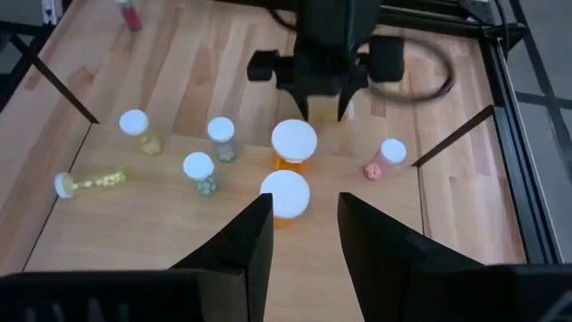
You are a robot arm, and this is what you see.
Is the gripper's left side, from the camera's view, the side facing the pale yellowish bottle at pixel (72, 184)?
Yes.
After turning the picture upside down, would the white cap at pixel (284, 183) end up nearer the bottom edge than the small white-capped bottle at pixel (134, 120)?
No.
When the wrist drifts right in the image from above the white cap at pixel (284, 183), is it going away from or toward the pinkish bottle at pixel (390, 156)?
Toward.
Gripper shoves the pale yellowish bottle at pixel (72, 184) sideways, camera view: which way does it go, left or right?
Left.
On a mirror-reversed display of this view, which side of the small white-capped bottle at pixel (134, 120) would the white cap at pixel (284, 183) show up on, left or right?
Left.
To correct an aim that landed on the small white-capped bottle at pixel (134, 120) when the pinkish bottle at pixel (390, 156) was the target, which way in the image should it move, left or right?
Right.
